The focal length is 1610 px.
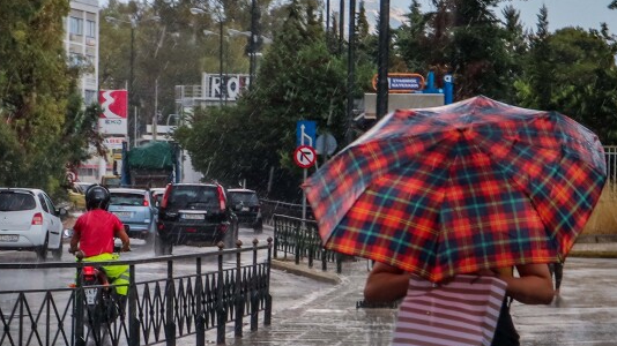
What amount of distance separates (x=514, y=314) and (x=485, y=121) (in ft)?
53.7

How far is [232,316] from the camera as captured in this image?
60.3 feet

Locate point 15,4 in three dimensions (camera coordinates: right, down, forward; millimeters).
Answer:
(-8852, -5132, 48238)

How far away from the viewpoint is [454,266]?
581 centimetres

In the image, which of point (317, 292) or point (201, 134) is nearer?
point (317, 292)

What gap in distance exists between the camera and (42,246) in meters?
35.2

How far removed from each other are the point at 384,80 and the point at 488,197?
1758 cm

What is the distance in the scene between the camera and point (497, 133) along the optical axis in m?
6.15

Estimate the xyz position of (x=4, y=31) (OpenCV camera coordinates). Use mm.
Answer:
(-9248, -4314, 48449)

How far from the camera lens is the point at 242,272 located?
18.4 meters

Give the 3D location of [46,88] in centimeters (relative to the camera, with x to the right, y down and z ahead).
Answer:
(-937, -305, 5724)

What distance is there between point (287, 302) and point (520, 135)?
61.2 feet

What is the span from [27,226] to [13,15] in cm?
1479

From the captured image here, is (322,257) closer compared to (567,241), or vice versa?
(567,241)

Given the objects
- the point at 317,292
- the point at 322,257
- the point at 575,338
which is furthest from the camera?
the point at 322,257

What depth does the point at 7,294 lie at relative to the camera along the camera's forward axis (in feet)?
41.6

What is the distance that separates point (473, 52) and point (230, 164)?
18214mm

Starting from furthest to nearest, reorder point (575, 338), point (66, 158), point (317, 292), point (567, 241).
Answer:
point (66, 158) → point (317, 292) → point (575, 338) → point (567, 241)

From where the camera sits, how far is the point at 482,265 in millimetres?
5805

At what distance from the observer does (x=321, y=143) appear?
4048 centimetres

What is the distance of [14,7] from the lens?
48.2 metres

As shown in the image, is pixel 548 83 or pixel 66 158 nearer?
pixel 548 83

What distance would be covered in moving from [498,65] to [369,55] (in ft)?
38.3
